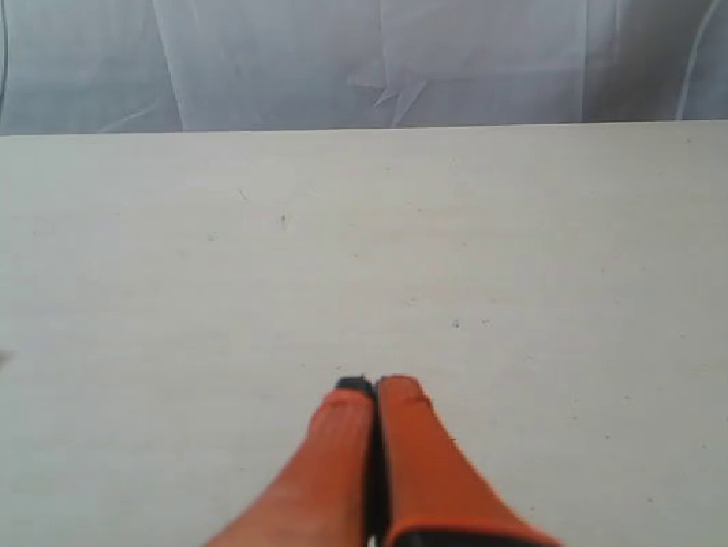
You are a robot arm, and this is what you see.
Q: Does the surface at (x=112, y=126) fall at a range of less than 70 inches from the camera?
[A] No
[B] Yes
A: [B]
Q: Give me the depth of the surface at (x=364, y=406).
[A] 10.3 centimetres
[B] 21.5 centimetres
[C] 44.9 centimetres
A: [A]
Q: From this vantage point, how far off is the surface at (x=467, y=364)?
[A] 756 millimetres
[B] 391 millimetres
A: [B]
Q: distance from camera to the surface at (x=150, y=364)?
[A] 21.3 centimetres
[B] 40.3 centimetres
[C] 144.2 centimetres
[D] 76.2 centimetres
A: [B]
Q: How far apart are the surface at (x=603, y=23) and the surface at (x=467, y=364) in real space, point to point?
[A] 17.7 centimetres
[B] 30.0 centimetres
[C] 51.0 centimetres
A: [C]
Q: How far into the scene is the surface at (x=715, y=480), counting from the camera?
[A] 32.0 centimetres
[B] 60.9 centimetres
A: [A]
